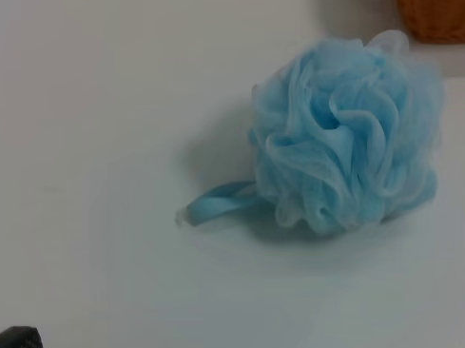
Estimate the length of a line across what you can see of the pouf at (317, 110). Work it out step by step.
Physical size ~ 12.1 cm
Edges: (308, 226), (324, 40)
Size in the image = sqrt((324 - 308)**2 + (226 - 40)**2) = 187 px
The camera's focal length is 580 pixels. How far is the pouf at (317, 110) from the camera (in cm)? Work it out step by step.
Depth = focal length * physical size / size in the image = 580 * 12.1 / 187 = 37.5 cm
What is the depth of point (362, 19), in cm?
55.6
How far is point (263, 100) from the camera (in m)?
0.37
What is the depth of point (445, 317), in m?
0.39
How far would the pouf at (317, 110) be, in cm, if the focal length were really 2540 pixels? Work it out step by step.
Depth = focal length * physical size / size in the image = 2540 * 12.1 / 187 = 164.4 cm
